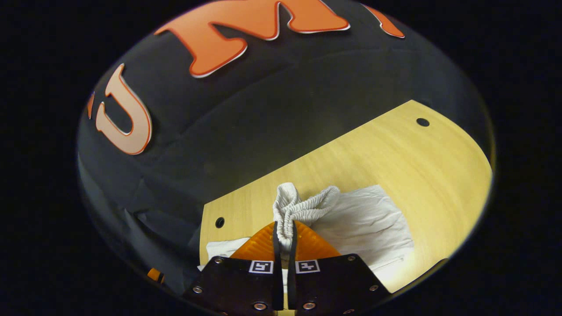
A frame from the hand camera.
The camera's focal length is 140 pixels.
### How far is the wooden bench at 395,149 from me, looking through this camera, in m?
0.246 metres

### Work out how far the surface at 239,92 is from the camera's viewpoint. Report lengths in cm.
26.7 centimetres

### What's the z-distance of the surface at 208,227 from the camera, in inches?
15.3 inches

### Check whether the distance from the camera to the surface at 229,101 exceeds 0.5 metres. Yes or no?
no

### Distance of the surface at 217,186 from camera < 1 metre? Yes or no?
yes

